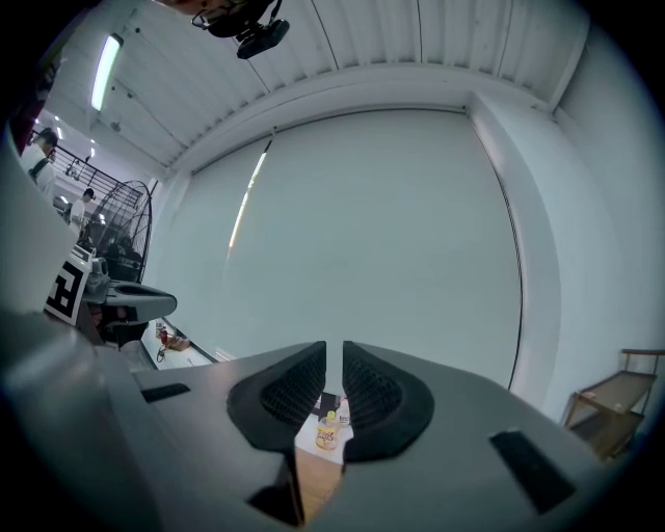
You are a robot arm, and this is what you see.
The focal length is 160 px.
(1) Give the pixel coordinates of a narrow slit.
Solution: (247,202)
